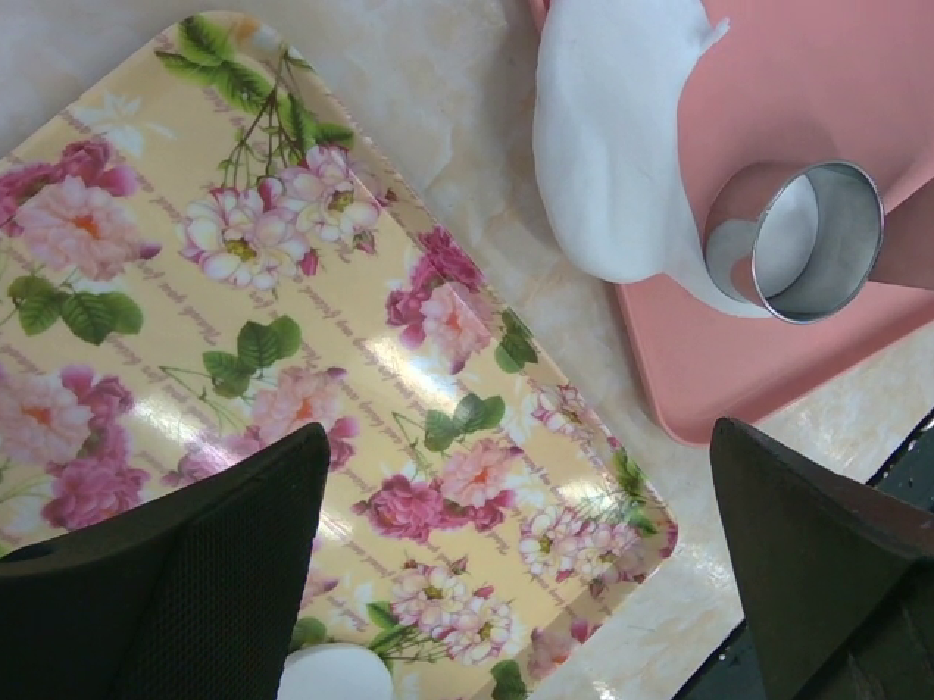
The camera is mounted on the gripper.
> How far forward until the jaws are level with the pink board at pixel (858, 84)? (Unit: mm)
202
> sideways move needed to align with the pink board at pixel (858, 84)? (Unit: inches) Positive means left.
-6.1
